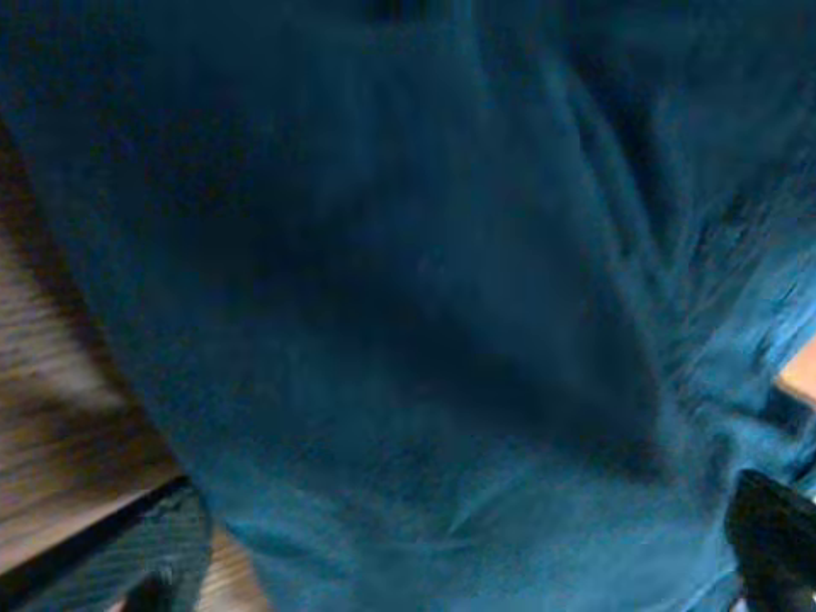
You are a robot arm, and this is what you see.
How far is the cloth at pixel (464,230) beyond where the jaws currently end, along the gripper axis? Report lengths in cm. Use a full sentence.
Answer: Only counting the approach direction, the cloth at pixel (464,230) is forward of the fingertip plane by 2.4 cm.
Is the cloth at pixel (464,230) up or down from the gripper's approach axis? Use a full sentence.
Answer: In the tool frame, pointing straight at the cloth at pixel (464,230) requires the gripper to move up.
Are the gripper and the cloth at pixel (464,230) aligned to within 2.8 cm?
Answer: no
